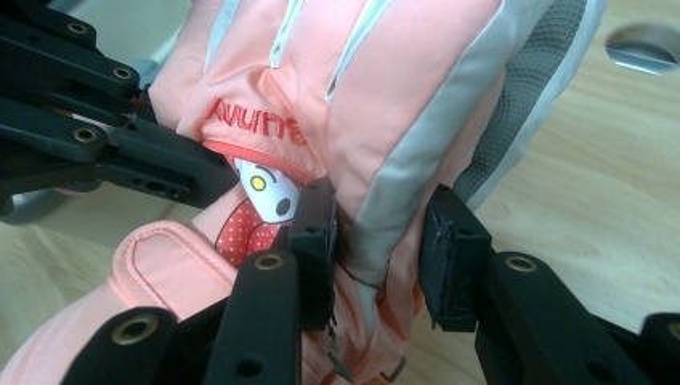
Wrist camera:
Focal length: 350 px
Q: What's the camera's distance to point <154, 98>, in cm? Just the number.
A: 11.4
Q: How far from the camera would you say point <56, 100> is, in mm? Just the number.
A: 114
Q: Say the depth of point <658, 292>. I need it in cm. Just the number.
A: 18.0
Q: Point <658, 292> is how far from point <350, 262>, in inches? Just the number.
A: 7.5
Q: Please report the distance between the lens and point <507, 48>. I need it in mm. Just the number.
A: 65
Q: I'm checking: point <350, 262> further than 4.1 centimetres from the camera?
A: yes
